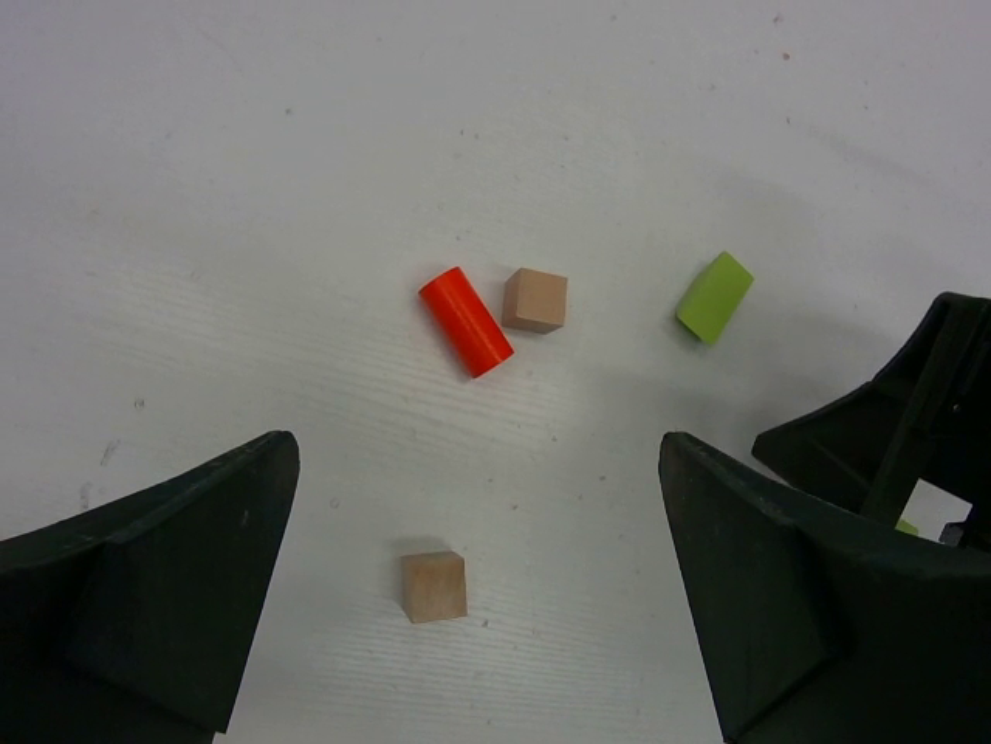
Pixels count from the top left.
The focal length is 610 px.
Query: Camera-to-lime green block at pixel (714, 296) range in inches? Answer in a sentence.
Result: That's 13.1 in.
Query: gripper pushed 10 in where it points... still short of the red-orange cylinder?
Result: no
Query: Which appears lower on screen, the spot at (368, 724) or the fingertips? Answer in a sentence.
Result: The spot at (368, 724) is lower in the 2D image.
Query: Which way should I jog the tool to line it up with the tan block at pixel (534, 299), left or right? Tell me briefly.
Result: Hmm, right.
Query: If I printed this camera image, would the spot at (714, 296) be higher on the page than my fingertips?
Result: Yes.
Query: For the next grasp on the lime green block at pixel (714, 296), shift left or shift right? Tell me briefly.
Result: Right, as far as I can tell.
